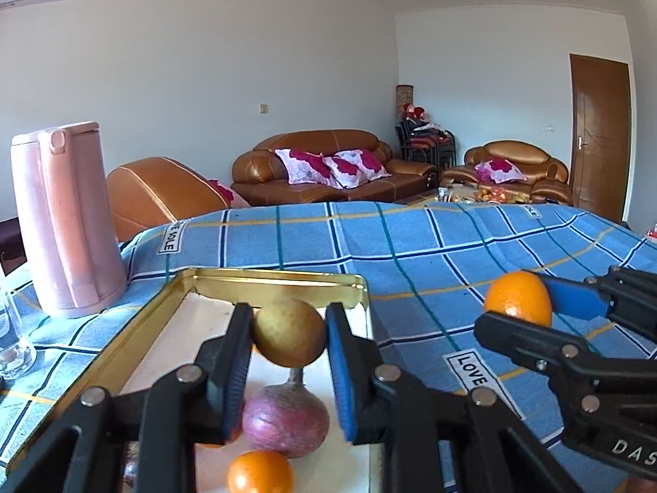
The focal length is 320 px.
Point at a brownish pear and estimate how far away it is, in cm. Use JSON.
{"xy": [289, 331], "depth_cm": 10.3}
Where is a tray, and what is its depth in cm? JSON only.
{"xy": [277, 280], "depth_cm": 32.8}
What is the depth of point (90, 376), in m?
0.181
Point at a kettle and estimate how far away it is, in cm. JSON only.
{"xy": [64, 217], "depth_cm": 25.4}
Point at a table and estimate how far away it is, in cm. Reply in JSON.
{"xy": [430, 251], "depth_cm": 42.5}
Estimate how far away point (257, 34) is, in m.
2.637
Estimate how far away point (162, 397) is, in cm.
6.7
